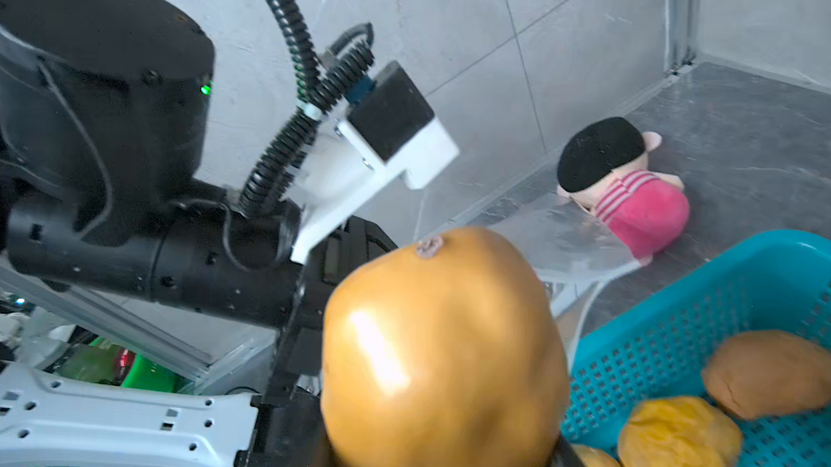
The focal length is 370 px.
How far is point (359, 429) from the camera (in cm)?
7.0
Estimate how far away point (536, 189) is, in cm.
58.6
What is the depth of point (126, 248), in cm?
15.4
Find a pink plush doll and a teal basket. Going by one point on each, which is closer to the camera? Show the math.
Pink plush doll: pixel (632, 197), depth ≈ 41.9 cm
Teal basket: pixel (785, 281), depth ≈ 28.8 cm
Comparison: 28.8 < 41.9
Answer: teal basket
